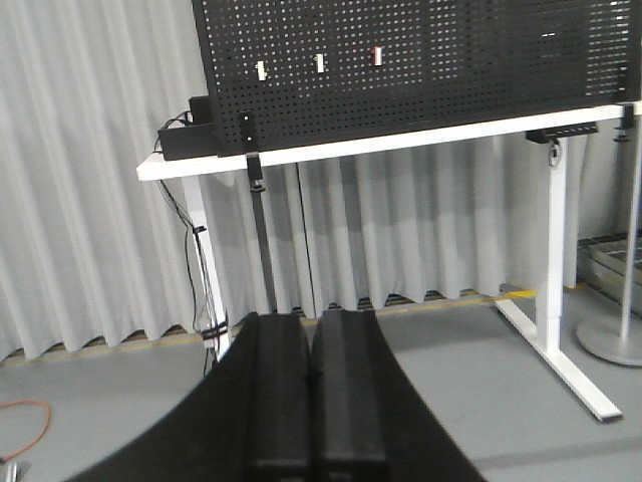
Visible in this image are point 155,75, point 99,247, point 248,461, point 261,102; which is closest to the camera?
point 248,461

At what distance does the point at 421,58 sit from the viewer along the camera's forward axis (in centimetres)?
108.4

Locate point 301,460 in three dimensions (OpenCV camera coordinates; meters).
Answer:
(-0.001, 0.037, 0.077)

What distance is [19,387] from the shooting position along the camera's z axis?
71.36 inches

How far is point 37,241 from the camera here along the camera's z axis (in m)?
1.834

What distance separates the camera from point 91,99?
5.643 feet

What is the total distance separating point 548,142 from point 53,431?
1690mm

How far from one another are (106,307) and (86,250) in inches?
9.61

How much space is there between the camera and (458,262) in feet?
6.619

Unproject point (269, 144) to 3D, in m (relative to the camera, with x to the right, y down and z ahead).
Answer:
(-0.092, -0.173, 1.110)

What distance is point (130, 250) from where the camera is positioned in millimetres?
1869

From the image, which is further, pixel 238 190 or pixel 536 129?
pixel 238 190

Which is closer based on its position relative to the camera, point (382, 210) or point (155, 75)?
point (155, 75)

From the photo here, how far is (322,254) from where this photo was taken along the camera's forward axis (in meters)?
1.944

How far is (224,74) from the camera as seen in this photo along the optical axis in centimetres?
105.9

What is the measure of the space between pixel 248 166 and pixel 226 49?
24.7 centimetres

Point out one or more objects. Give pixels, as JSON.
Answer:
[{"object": "orange cable", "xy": [48, 416]}]

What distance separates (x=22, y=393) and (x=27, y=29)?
49.43 inches
